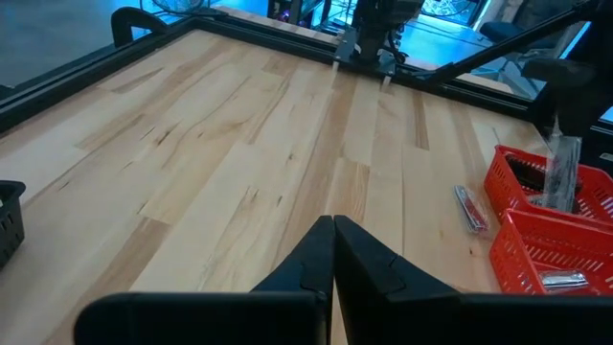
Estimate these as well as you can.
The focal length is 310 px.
Depth of the surface at (290, 112) minus depth of the surface at (33, 134)? Use mm. Answer: 135 mm
Am I right that the surface at (109, 159) is closer to the camera than the surface at (197, 75), or not? Answer: Yep
how far away is the surface at (445, 69) from the camera in this shot
Use mm. Answer: 610 mm
From the camera, how far is the surface at (153, 18)? Use mm. Answer: 546 mm
